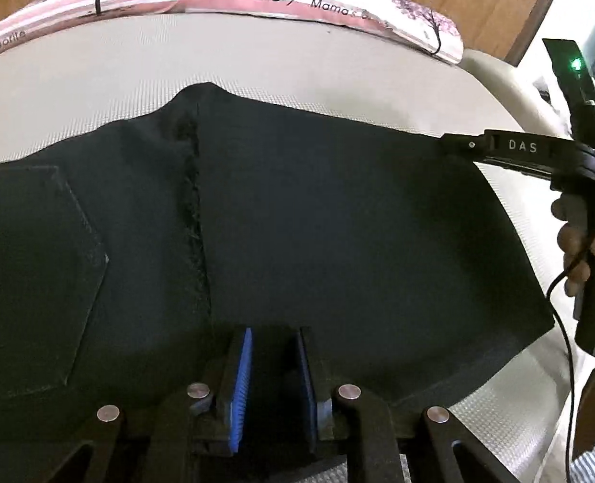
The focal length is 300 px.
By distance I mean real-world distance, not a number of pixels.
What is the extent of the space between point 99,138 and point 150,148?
3.4 cm

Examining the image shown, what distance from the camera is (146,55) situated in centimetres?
22.8

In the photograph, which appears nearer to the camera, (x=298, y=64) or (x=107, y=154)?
(x=107, y=154)

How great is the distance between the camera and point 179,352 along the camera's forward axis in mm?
110

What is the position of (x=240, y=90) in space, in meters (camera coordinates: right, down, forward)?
(-0.046, -0.130, 0.225)

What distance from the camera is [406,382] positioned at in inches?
5.15

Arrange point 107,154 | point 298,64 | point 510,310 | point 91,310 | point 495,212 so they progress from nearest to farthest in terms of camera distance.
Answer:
point 91,310, point 107,154, point 510,310, point 495,212, point 298,64

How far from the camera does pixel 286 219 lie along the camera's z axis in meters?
0.157

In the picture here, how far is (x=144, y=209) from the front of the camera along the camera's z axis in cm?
13.4

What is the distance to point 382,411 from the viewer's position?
0.067 meters

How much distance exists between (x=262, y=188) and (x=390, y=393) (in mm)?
127

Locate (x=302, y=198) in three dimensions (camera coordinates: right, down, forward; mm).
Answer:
(3, -24, 167)

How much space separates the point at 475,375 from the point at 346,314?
0.321ft

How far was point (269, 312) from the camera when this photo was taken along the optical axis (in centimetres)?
13.1

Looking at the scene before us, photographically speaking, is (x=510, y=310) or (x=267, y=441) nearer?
(x=267, y=441)

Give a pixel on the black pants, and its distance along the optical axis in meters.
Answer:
[317, 231], 0.160 meters

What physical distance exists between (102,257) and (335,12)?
46.2 cm

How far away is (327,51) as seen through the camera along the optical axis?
1.043 feet
